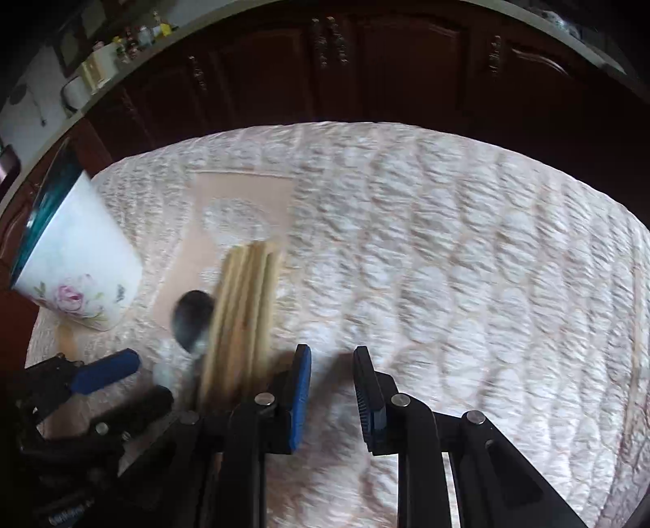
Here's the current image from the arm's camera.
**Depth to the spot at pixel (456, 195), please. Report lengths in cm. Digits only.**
12.9

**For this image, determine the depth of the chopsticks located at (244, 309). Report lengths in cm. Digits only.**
14.7

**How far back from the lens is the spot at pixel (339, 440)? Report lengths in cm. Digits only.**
10.7

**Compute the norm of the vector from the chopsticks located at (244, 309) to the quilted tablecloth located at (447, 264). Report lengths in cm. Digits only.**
12.4

